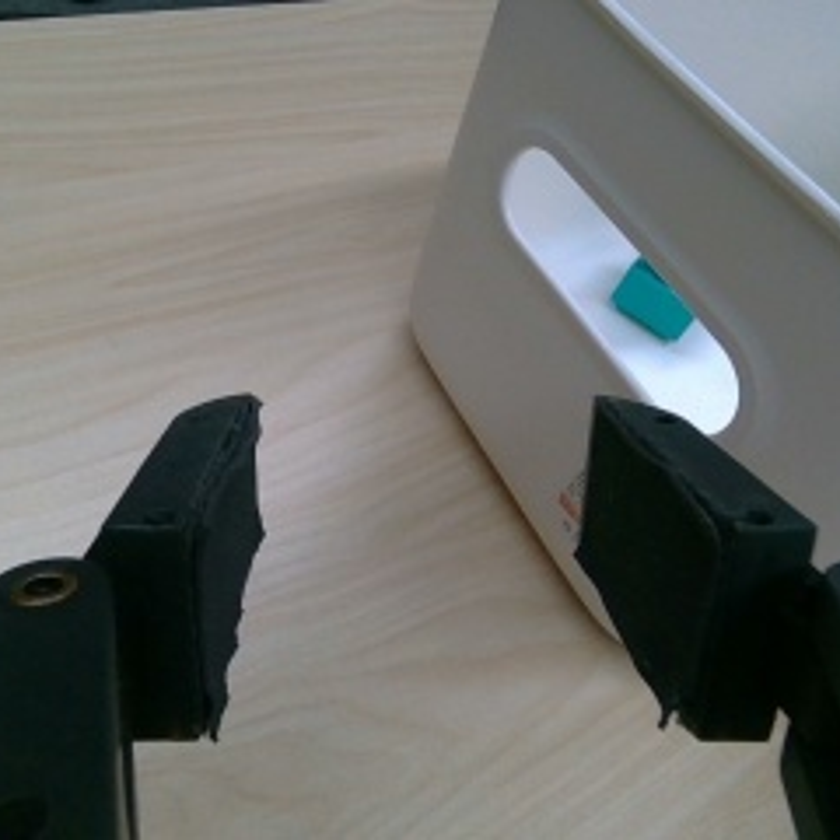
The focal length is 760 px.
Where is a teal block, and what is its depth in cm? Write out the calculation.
Position in the image: (649, 302)
Edge pixels: (623, 277), (680, 334)
Apparent size = √((680 - 623)² + (334 - 277)²) = 81 px
Physical size ≈ 3.3 cm
Depth = focal length × physical size / apparent size = 760 × 3.3 / 81 = 31.0 cm
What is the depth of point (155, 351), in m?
0.268
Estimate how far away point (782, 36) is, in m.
0.282
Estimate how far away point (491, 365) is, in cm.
23.5
